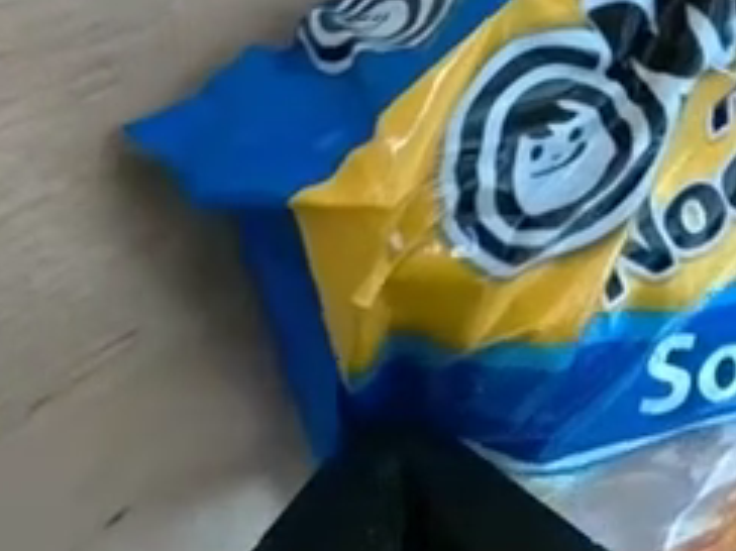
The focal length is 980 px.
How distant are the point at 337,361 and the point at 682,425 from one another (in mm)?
42

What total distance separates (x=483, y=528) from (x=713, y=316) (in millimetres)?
43

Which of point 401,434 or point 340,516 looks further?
point 401,434

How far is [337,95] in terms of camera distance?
9.0 cm

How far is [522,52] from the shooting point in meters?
0.092

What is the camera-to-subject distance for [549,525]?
79 mm

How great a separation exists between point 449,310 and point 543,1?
30mm

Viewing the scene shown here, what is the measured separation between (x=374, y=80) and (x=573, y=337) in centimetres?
3.2

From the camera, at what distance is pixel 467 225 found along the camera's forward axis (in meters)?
0.092

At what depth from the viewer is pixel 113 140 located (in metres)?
0.090

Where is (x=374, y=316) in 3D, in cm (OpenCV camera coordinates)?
(0.0, 0.4, 9.3)

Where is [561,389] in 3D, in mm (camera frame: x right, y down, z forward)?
(19, 12, 101)

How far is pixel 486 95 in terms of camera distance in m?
0.091

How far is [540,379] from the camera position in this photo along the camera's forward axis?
9.9 centimetres

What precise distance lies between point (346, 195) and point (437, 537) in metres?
0.030

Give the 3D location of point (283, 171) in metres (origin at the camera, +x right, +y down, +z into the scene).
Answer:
(-0.008, -0.009, 0.086)

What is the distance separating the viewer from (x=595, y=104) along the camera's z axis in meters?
0.095

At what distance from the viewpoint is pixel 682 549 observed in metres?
0.123
